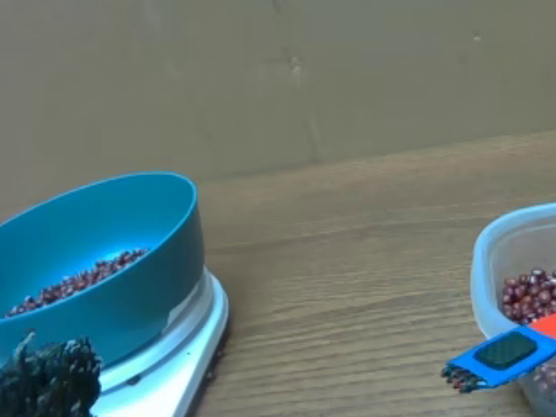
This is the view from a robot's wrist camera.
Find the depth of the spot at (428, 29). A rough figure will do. 553 millimeters
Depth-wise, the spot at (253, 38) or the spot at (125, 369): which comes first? the spot at (125, 369)
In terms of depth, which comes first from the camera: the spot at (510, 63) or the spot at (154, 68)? the spot at (510, 63)
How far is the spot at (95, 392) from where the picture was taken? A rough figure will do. 105 millimeters
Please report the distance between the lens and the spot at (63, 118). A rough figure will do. 730 millimeters
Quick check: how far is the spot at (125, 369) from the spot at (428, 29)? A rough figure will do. 405 millimeters
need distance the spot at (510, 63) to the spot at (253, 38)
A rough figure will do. 268 millimeters
